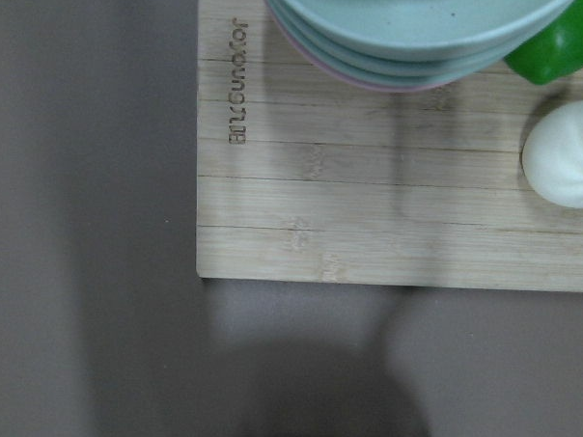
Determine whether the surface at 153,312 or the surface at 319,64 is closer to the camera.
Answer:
The nearer one is the surface at 319,64.
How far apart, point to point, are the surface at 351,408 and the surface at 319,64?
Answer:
My estimate is 235 mm.
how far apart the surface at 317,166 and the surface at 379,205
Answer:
I'd say 46 mm.
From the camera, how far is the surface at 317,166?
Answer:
That's 270 mm.
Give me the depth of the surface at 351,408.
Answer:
Maybe 315 mm.
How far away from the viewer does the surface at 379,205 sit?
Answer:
The camera is 275 mm from the surface at 379,205.
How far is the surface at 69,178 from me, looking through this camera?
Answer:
It's roughly 288 mm from the lens.
